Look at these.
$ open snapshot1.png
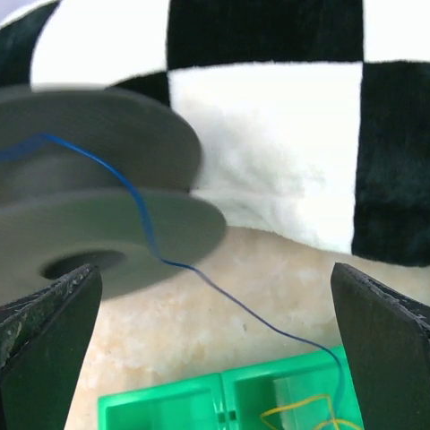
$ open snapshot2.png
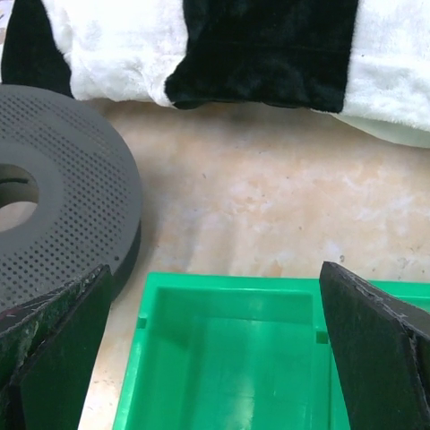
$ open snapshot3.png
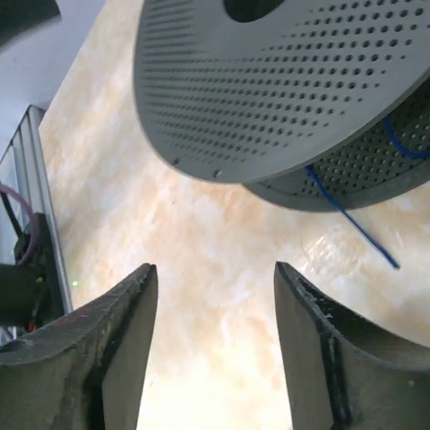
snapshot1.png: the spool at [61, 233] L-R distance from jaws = Left: 0.082m.
